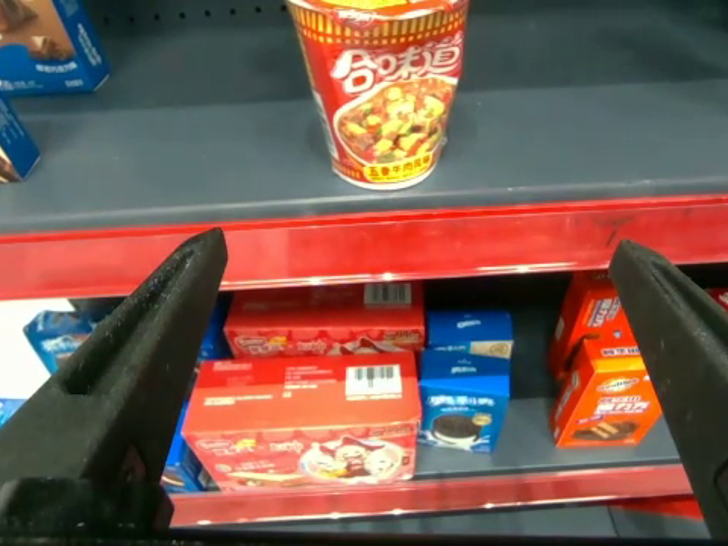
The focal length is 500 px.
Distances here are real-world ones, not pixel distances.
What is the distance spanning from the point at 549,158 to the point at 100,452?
30.1cm

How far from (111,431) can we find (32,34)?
0.43 m

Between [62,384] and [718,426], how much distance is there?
111 mm

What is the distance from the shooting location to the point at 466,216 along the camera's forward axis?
0.852 feet

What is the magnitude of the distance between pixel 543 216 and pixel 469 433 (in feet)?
1.23

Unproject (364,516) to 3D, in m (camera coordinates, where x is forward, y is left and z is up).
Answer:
(0.592, -0.002, -0.293)

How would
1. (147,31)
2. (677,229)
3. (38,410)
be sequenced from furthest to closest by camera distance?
1. (147,31)
2. (677,229)
3. (38,410)

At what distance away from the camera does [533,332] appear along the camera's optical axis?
27.20 inches

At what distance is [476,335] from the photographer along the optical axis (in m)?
0.56

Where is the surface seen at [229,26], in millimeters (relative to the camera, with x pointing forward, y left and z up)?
(480, 128, 236)

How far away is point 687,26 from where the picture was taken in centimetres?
43.5

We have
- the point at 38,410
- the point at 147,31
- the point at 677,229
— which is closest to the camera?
the point at 38,410

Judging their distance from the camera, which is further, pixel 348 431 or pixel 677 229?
pixel 348 431

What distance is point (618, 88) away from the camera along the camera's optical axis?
14.40 inches

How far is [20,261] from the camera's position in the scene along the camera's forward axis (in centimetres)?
29.3

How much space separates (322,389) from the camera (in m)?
0.51

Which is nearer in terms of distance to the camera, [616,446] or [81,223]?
[81,223]

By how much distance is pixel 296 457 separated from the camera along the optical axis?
52.2 centimetres

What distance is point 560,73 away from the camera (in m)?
0.39

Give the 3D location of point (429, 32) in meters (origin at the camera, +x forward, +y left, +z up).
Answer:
(0.223, -0.030, 0.108)

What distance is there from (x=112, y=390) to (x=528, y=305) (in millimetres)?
699

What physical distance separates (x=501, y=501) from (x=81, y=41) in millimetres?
633
